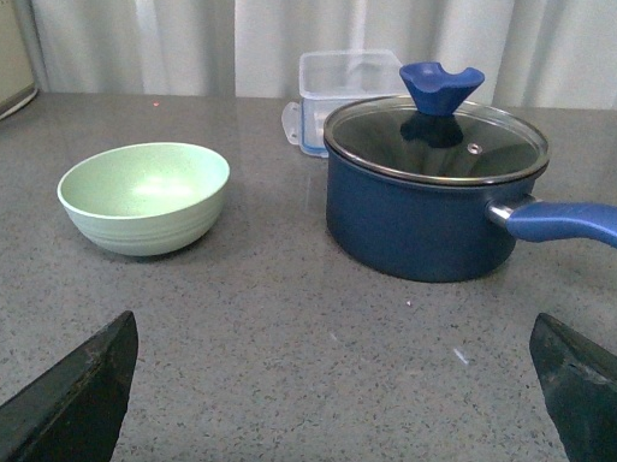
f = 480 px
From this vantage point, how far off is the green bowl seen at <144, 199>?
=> 0.427 metres
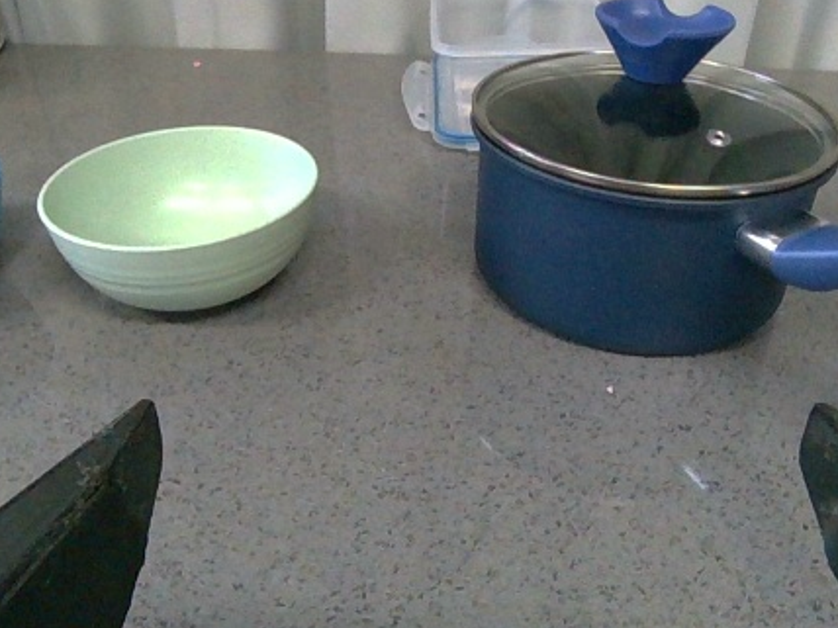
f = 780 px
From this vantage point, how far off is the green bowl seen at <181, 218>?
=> 0.427 metres
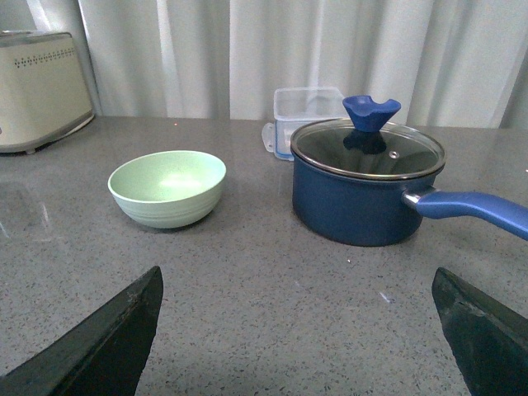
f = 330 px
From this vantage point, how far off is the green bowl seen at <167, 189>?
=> 0.427 metres
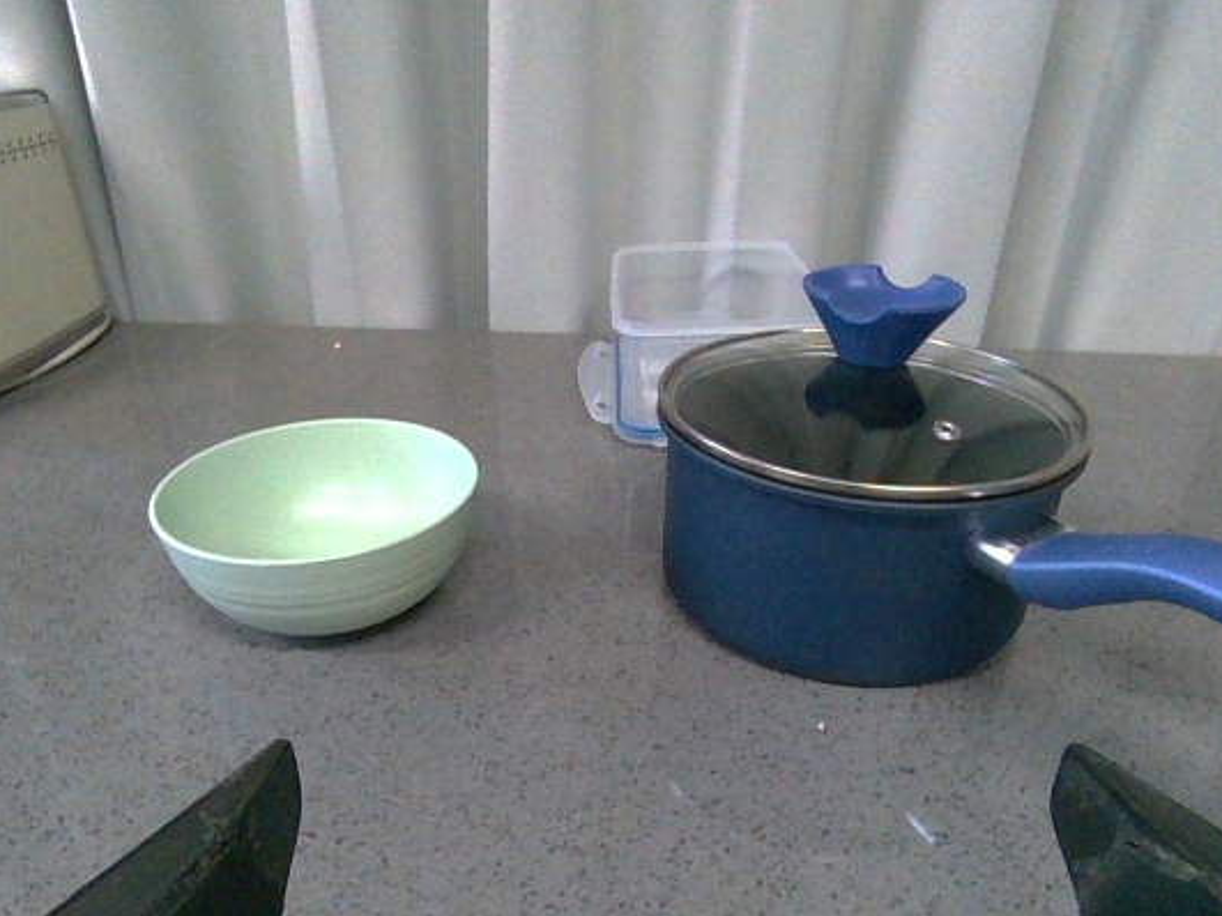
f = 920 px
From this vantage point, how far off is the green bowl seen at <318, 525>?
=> 0.428 metres
